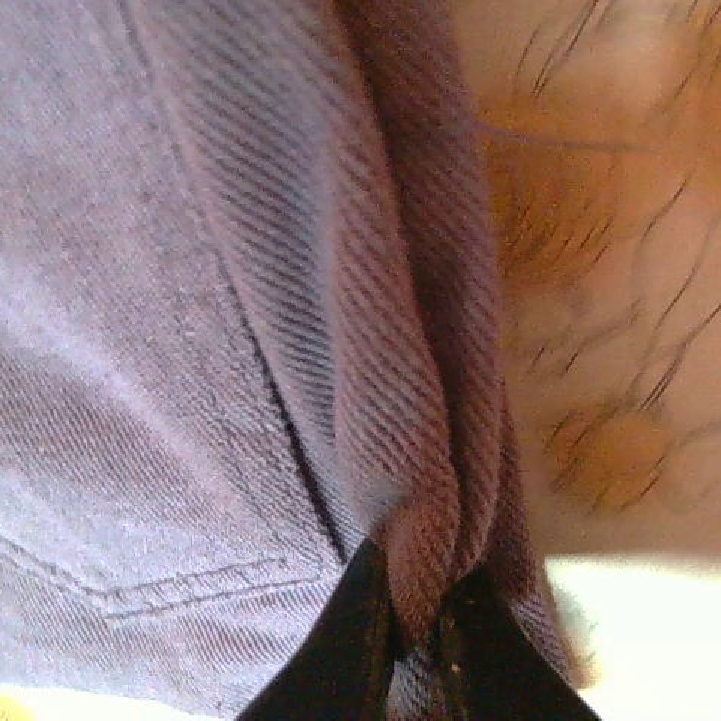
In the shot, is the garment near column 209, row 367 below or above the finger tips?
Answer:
Above
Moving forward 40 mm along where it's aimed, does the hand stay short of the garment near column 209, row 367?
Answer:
No
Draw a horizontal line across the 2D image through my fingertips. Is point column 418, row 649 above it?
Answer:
No
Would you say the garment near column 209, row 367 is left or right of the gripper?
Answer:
Left
